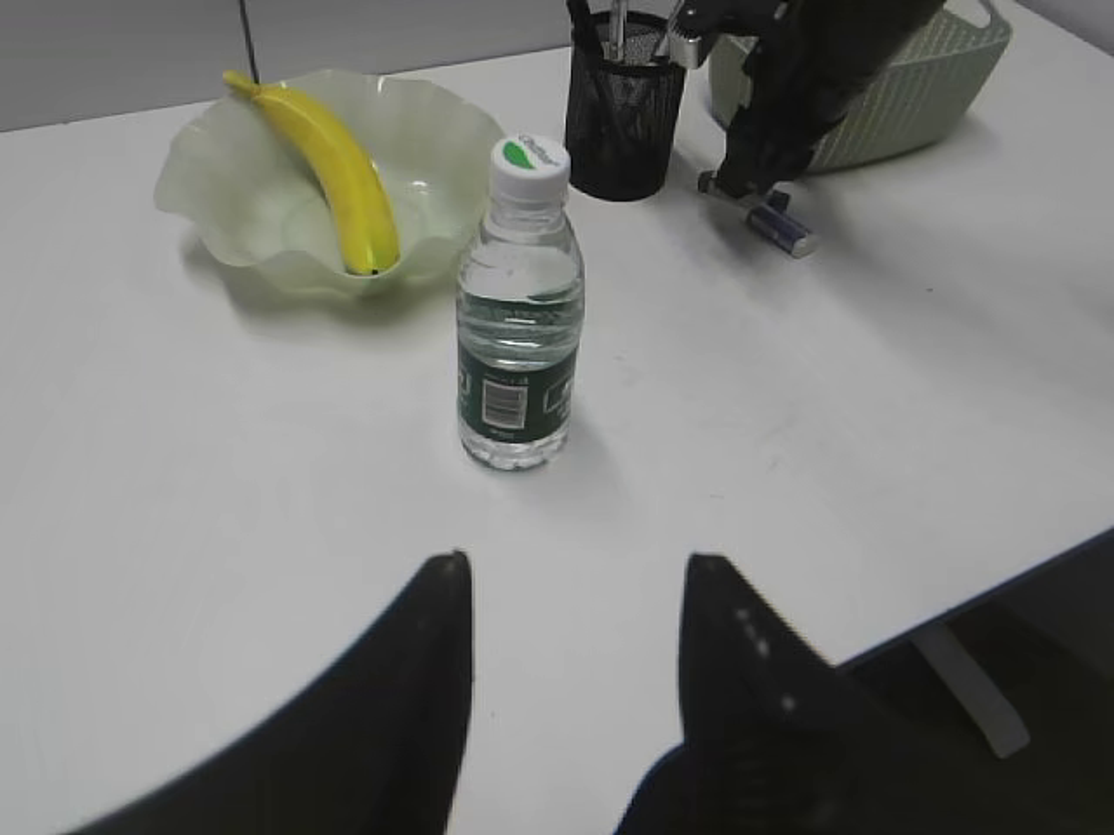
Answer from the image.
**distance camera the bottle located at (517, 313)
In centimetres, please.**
35.8

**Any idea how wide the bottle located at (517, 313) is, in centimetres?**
5.5

